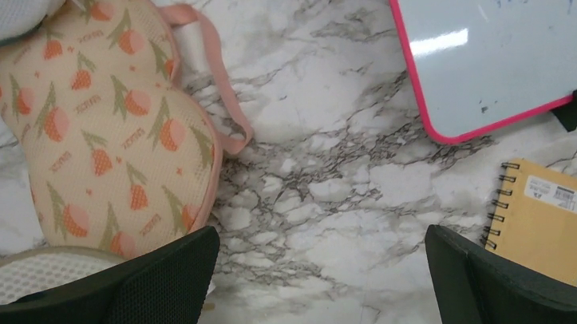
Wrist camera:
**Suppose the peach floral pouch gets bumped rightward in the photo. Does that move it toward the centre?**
Yes

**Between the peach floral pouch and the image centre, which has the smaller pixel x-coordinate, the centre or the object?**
The object

